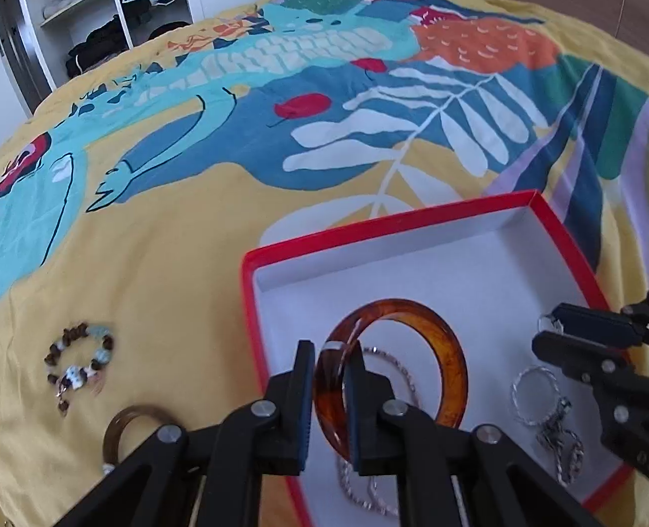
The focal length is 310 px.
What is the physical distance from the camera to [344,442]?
0.095 m

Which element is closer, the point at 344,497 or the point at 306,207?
the point at 344,497

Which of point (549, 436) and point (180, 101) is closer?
point (549, 436)

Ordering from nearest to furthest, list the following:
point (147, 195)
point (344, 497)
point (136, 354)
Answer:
point (344, 497) → point (136, 354) → point (147, 195)

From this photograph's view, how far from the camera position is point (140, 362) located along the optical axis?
16.9cm

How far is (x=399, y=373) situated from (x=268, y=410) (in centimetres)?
10.2

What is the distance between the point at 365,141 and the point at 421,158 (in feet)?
0.171

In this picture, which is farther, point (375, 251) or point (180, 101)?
point (180, 101)

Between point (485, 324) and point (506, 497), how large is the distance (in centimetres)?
14.3

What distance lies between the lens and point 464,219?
0.598 ft

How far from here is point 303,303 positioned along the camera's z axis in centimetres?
18.3

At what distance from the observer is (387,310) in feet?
0.398

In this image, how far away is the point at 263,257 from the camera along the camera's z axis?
0.162m

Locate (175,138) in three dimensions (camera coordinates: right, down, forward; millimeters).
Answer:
(-167, -140, 294)

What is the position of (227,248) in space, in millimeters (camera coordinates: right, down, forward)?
(-68, -11, 207)

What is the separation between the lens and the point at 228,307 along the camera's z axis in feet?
0.604

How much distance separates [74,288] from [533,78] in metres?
0.583

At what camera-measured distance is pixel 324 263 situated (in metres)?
0.180

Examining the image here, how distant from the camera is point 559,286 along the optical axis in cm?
16.7

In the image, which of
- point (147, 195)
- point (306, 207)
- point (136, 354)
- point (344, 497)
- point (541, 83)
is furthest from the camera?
point (541, 83)

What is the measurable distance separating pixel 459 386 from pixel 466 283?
0.262ft

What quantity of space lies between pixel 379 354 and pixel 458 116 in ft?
0.878

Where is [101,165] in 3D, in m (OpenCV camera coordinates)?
(-0.276, -0.123, 0.292)
